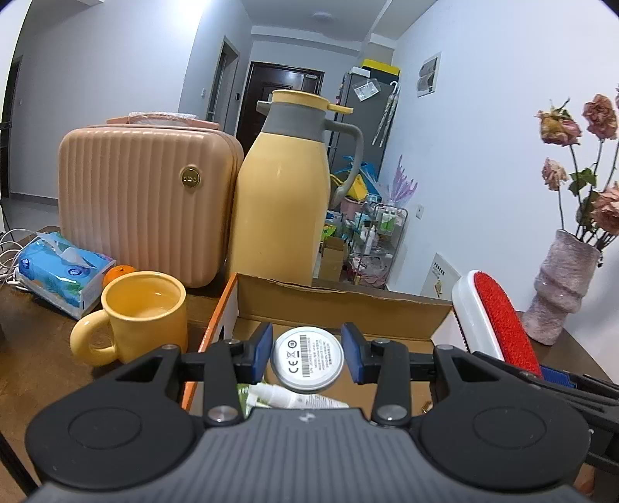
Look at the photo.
**Question:** Which is the more faraway one, the peach case seen at (142, 201) or the round white puck seen at (307, 360)?
**Answer:** the peach case

**Question:** From the camera, how far is the tissue pack seen at (61, 276) in cm?
**Answer:** 26.6 cm

**Question:** Please estimate how far the cardboard box seen at (344, 305) lies from the peach case seen at (142, 201). In cm, please.
**Answer:** 31.7 cm

**Question:** Of the lint brush seen at (497, 315) and the cardboard box seen at (344, 305), which lies nearer to the camera?
**Answer:** the lint brush

